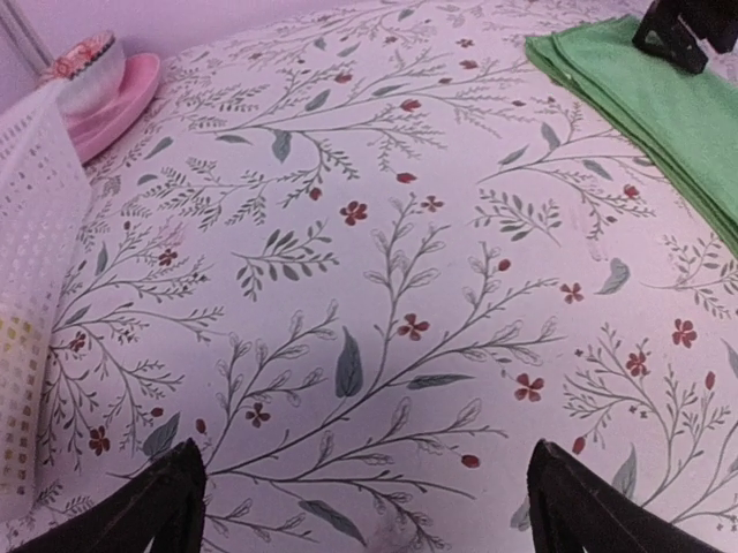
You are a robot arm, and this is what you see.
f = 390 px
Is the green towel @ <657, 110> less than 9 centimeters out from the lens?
no

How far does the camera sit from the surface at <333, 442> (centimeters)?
The surface at <333, 442> sits about 16.6 centimeters away.

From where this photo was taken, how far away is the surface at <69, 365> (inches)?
That's 8.3 inches.

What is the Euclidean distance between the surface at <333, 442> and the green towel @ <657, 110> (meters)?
0.309 meters

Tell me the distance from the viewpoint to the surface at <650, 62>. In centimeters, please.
24.5 centimeters or so.

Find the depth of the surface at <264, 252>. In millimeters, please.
226 millimeters from the camera.

